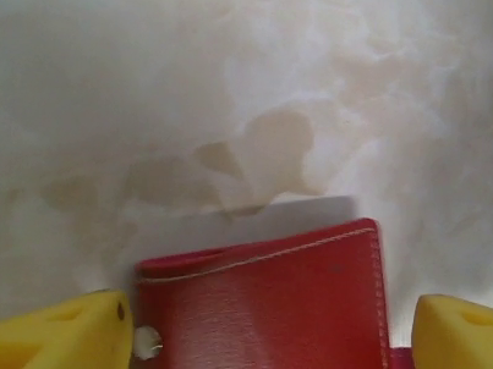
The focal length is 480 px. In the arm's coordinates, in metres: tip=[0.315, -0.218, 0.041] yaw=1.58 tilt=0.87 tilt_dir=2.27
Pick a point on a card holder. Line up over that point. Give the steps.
Card holder: at (266, 334)
Where the gripper would land: (223, 299)
Offset right in the picture ≈ 0.012 m
Offset up in the picture ≈ -0.009 m
Picture right, in the arm's axes = (cos(yaw), sin(yaw)) = (cos(1.58), sin(1.58)) = (-0.009, 1.000)
Picture up, in the arm's axes = (-sin(yaw), cos(yaw)) = (-1.000, -0.009)
Move = offset right · picture right + offset up · picture up = 0.012 · (-0.009, 1.000) + (-0.009) · (-1.000, -0.009) = (0.009, 0.012) m
New position = tip + move = (0.315, -0.218) + (0.009, 0.012) = (0.324, -0.206) m
Length of the move = √(0.009² + 0.012²) = 0.015 m
Lined up to begin with (within 0.02 m)? 0.015 < 0.02, so yes
